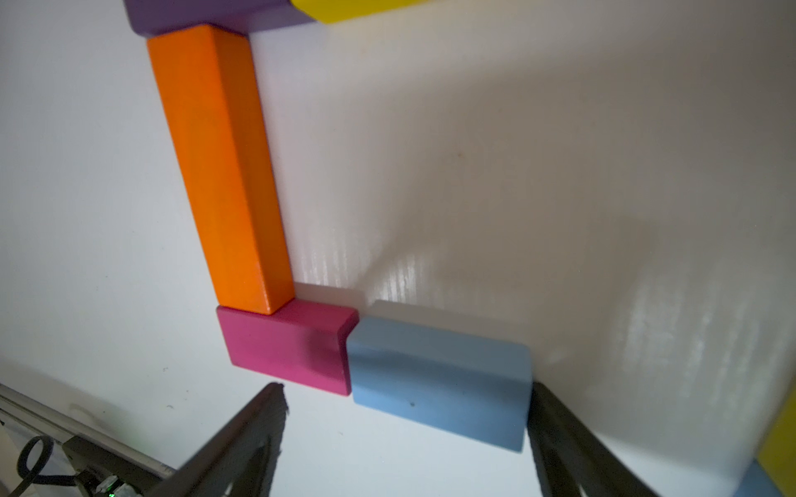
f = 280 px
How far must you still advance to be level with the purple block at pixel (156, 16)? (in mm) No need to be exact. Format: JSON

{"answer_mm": 38}

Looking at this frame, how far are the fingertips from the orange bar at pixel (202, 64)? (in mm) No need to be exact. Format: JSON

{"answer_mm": 117}

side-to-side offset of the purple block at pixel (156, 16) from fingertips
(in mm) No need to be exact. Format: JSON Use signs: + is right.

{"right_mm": -73}

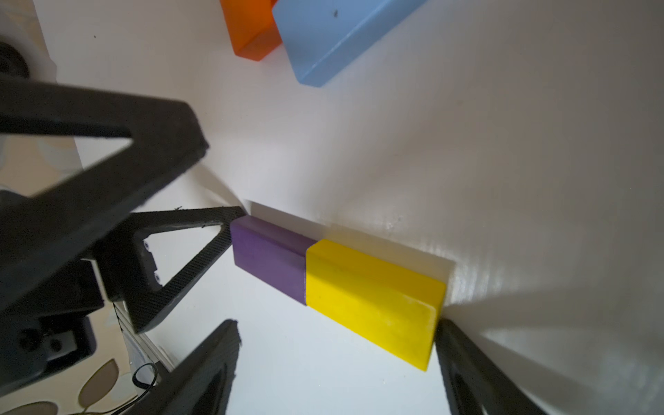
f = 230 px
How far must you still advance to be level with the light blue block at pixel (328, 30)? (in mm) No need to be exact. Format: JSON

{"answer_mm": 30}

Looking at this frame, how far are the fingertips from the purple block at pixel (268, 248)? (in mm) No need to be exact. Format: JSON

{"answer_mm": 52}

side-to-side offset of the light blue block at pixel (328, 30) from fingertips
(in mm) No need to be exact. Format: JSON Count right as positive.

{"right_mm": -3}

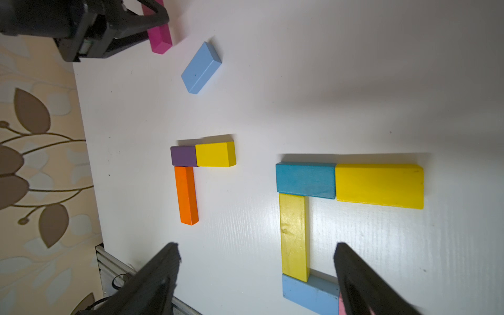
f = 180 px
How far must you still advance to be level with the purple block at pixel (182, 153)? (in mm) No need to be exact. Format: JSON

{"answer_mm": 176}

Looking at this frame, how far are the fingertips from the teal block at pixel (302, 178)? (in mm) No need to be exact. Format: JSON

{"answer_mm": 97}

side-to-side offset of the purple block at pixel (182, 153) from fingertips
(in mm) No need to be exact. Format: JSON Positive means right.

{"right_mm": -109}

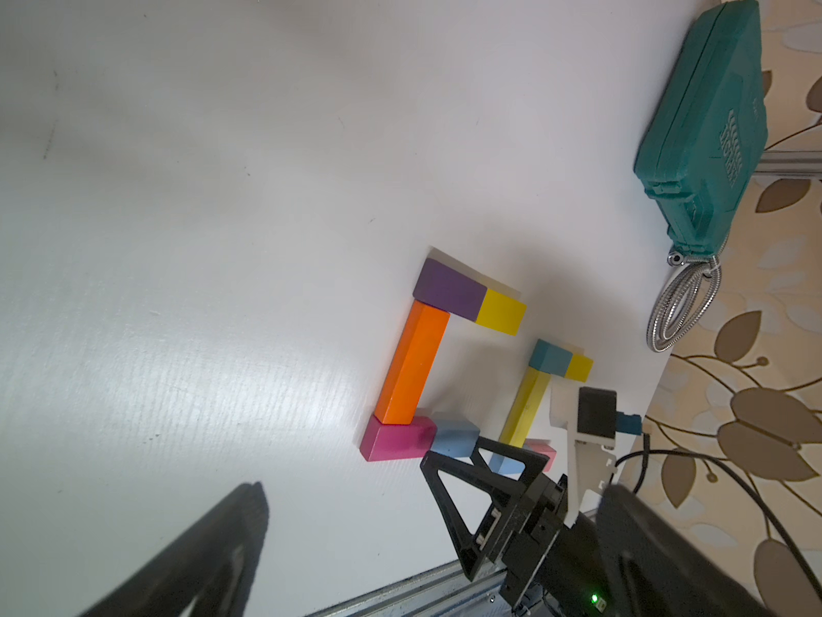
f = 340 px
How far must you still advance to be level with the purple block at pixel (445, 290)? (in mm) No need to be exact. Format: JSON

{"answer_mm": 171}

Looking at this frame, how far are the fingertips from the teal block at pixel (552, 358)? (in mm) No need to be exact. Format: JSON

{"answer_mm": 311}

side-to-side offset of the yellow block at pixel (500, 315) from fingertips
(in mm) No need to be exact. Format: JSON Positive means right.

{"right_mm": 59}

